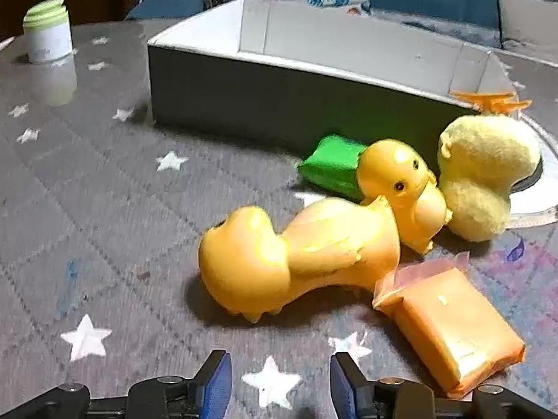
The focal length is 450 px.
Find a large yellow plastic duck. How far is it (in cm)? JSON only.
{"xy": [337, 243], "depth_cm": 19.5}
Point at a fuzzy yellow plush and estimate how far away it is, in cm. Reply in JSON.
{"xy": [485, 153], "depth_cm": 23.5}
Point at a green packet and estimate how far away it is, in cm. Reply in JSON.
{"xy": [330, 166], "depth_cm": 28.2}
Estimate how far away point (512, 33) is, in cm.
170.9
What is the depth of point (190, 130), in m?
0.35
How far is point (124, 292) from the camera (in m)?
0.22
